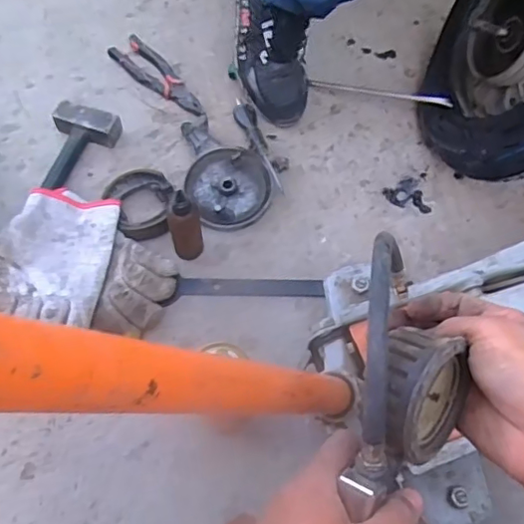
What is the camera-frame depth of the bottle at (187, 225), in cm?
70.4
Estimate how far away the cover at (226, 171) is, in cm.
80.3
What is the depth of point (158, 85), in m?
0.858
